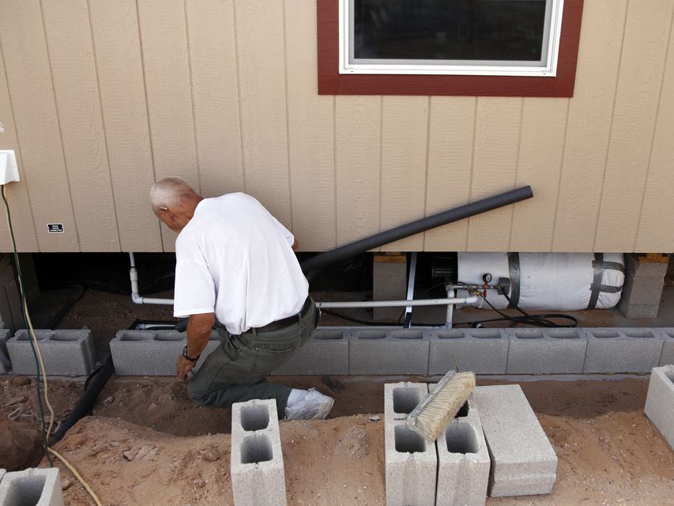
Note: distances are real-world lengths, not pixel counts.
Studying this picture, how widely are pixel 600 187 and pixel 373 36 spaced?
67.1 inches

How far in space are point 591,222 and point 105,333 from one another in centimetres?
367

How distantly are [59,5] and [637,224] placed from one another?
377cm

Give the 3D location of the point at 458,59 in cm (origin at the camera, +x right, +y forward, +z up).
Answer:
(71, 333, 113)

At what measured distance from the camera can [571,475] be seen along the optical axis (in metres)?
2.81

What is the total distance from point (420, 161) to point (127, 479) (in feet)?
7.92

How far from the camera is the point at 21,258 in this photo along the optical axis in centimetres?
447

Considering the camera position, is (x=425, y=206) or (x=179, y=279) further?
(x=425, y=206)

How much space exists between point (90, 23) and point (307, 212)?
1673 millimetres

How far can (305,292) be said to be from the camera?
10.7 feet

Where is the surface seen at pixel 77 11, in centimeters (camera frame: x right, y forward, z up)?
(-149, 327, 138)

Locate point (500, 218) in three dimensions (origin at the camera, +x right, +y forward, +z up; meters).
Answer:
(1.06, 3.69, 0.22)

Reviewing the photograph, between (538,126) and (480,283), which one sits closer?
(538,126)

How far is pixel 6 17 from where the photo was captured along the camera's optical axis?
3.28 meters

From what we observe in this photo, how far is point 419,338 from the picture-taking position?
154 inches

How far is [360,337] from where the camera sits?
3928 mm

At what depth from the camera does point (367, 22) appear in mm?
3229

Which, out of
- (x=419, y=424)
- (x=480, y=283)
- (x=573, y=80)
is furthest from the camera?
(x=480, y=283)

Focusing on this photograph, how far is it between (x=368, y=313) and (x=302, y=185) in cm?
142

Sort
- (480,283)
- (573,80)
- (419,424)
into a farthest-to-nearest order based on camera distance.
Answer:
(480,283), (573,80), (419,424)

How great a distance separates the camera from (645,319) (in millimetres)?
4392

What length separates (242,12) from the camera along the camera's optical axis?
10.7 ft
